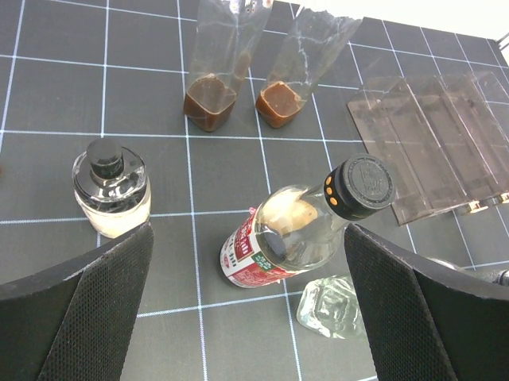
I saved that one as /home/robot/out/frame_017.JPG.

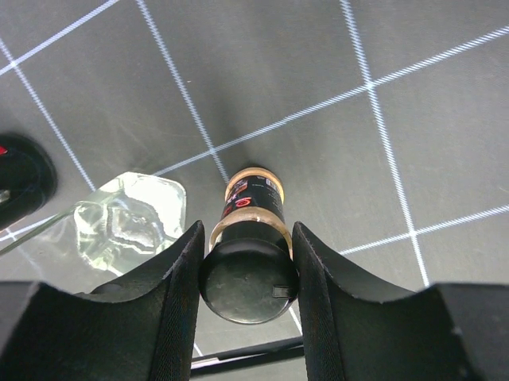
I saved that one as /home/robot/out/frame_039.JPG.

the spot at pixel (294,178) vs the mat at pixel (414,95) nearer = the mat at pixel (414,95)
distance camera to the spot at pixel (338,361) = 0.071 meters
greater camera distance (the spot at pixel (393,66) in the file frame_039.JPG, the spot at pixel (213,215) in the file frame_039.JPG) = the spot at pixel (213,215) in the file frame_039.JPG
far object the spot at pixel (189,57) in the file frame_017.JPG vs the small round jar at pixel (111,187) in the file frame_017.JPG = the spot at pixel (189,57) in the file frame_017.JPG
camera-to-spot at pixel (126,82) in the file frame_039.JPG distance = 0.208 meters
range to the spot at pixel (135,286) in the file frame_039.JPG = 0.076 meters
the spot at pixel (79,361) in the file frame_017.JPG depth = 0.085 meters
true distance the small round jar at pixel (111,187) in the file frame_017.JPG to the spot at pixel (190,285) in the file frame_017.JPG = 0.153 meters
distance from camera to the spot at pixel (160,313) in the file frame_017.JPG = 0.328 meters
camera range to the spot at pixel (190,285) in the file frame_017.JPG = 0.348 meters
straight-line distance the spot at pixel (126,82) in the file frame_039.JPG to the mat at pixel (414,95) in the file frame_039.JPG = 0.184 meters
